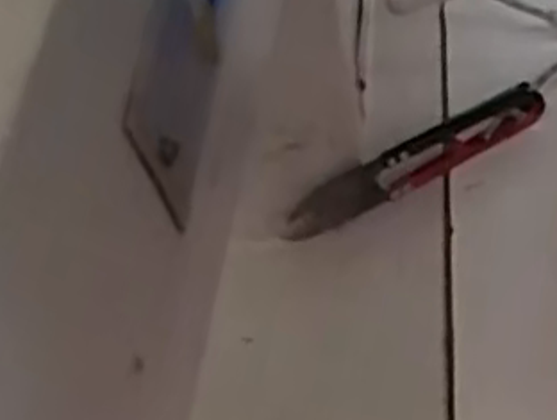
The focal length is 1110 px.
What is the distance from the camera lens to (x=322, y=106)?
357mm

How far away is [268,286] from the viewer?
0.371m

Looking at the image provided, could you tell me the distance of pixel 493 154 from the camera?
1.322 ft

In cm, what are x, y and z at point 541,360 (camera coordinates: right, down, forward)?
(8.6, 4.9, 35.3)

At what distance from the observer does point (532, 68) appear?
45.3cm

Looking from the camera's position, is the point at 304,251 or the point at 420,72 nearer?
the point at 304,251

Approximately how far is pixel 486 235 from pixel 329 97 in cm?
7.4

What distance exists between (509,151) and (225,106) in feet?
0.395

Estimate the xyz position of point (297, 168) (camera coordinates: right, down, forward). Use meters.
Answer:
(0.006, -0.013, 0.369)

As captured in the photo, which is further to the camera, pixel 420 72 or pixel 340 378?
pixel 420 72

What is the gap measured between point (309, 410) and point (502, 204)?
10.4cm

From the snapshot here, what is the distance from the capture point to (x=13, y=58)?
0.437ft

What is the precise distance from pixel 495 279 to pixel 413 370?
0.154ft

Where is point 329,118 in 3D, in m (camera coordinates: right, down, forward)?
(0.017, -0.029, 0.364)

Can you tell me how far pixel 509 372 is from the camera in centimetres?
34.8

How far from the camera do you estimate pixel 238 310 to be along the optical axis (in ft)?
1.206

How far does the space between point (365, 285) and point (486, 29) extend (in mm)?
131

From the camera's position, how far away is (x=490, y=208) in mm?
389

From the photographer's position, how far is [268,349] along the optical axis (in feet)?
1.185
